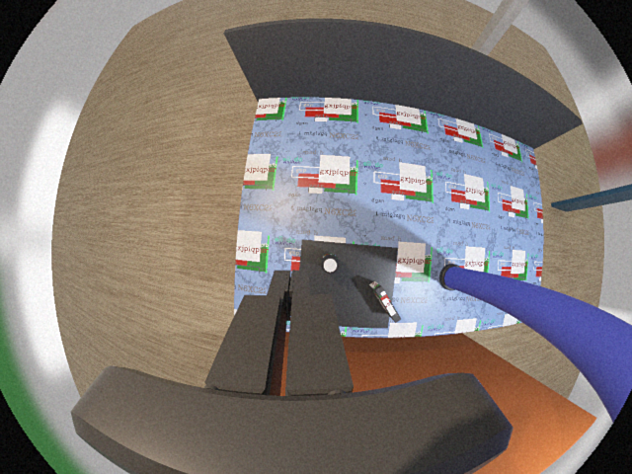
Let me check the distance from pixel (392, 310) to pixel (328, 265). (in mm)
232
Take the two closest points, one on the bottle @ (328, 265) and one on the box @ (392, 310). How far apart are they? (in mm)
119
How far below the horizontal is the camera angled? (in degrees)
86
